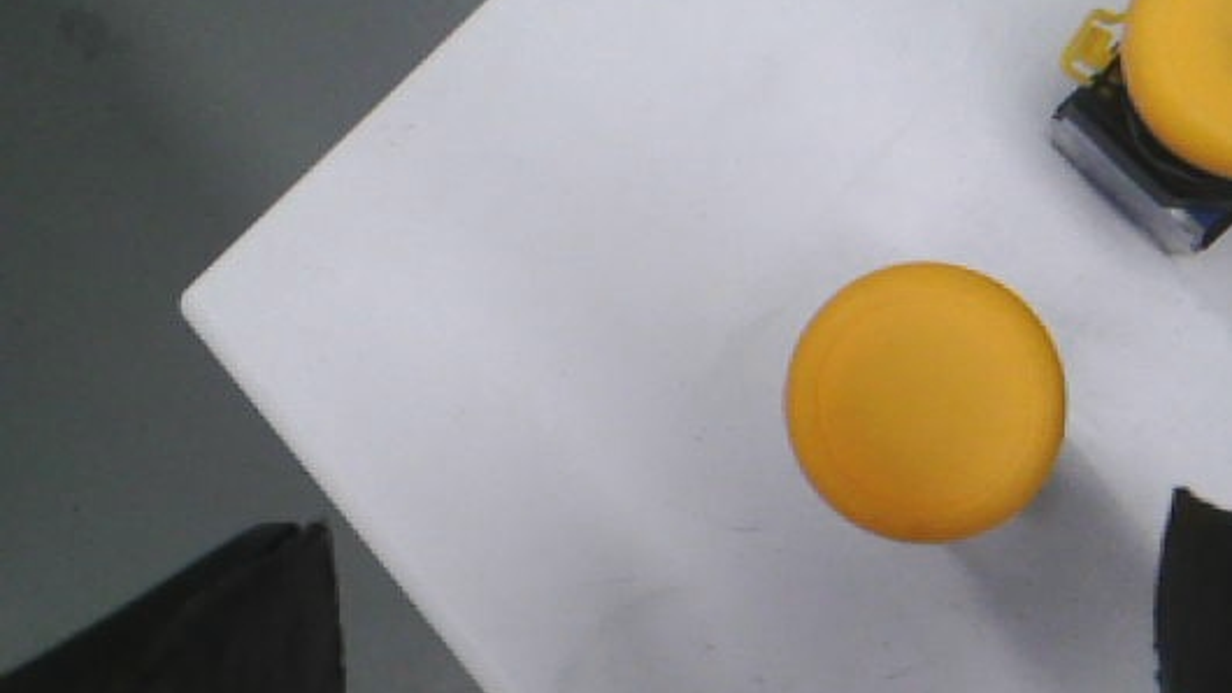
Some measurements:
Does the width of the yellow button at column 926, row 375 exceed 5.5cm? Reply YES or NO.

NO

